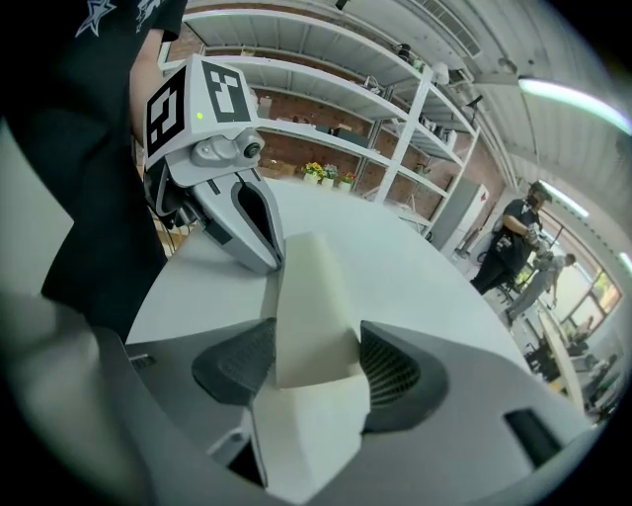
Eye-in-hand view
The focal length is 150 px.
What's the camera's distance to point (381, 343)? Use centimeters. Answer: 6.9 cm
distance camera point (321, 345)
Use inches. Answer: 3.4 in
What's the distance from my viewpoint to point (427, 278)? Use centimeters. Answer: 25.9 cm
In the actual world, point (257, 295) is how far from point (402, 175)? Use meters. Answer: 2.402 m
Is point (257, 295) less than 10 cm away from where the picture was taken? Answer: no
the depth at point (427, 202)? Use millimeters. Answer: 2183 mm
